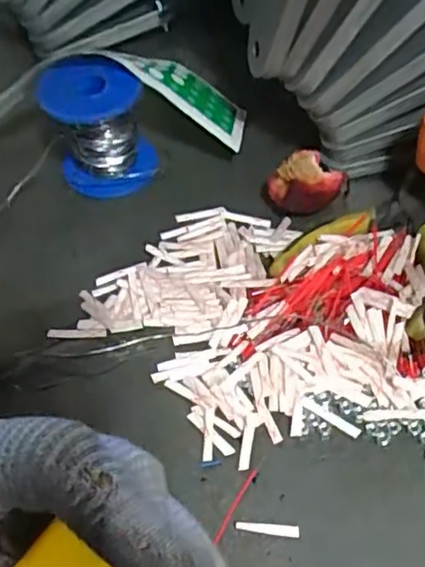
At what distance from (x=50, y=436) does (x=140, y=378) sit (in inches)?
7.29

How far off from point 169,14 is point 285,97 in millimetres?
142

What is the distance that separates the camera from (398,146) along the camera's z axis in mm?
408

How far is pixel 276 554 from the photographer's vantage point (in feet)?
0.856

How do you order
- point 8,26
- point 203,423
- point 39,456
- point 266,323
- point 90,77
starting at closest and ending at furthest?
point 39,456
point 203,423
point 266,323
point 90,77
point 8,26

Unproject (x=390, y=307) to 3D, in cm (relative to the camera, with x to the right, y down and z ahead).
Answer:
(9.7, 1.4, 32.9)

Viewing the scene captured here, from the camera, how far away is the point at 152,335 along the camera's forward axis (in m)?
0.347

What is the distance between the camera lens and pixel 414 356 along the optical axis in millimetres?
319

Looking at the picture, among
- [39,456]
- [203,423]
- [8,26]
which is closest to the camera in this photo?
[39,456]

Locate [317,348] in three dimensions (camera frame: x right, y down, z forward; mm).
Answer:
(57, 36, 323)

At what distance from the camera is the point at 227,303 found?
353mm

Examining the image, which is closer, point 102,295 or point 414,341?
point 414,341

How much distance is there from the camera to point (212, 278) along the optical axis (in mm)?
369

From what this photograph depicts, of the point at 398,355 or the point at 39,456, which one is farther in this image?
the point at 398,355

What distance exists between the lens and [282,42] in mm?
366

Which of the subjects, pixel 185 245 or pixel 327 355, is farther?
pixel 185 245

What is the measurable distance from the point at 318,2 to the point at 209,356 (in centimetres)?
19.2

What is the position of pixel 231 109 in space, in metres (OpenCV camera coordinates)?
(0.015, -0.117, 0.460)

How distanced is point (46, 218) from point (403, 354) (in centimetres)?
25.7

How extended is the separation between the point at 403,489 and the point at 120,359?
167mm

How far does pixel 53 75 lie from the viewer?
0.427m

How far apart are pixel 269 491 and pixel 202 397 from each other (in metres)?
0.061

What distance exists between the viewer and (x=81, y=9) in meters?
0.519
